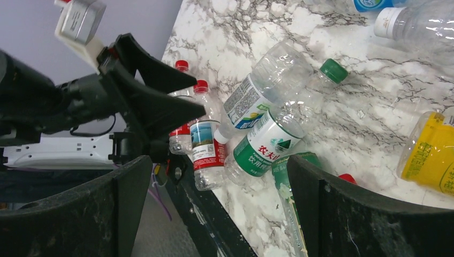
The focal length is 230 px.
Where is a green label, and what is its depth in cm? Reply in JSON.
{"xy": [252, 163], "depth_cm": 33.9}
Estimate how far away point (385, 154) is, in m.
0.267
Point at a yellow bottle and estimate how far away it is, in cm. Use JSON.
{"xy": [426, 161], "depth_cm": 18.6}
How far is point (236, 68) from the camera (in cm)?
47.3
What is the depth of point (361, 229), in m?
0.068
